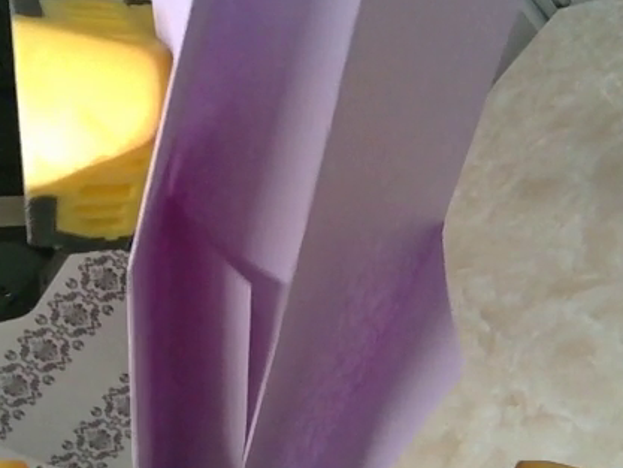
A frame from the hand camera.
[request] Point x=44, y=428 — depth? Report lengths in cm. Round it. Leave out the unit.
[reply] 73
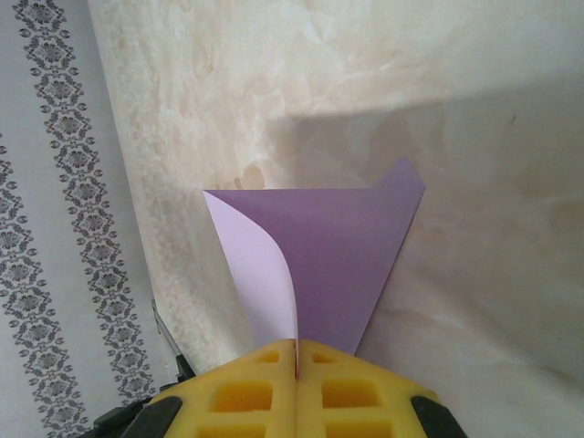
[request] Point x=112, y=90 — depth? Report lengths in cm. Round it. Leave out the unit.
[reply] 55
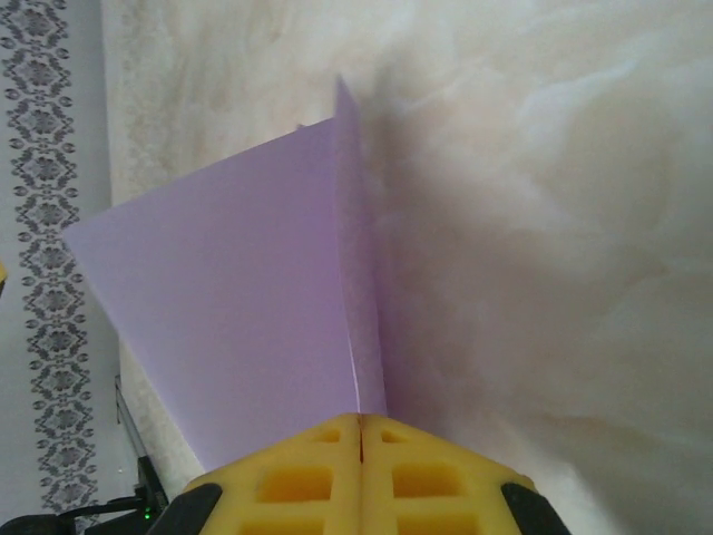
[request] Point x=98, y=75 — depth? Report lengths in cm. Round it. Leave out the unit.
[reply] 58
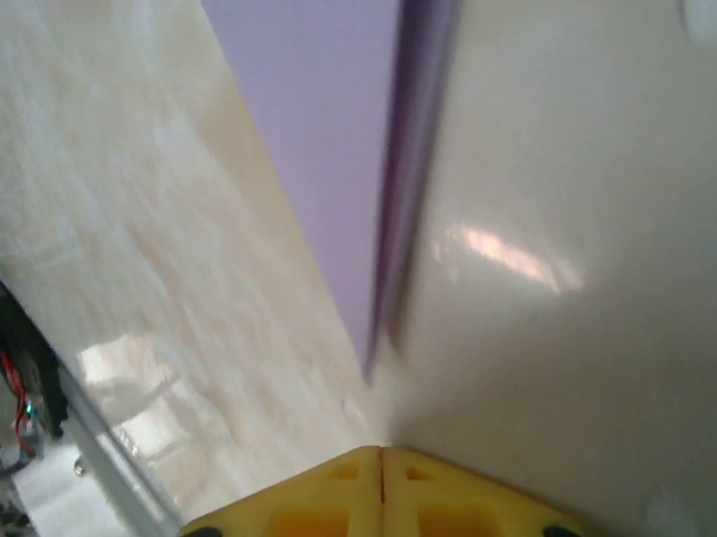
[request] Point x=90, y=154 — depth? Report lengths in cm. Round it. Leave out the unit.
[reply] 16
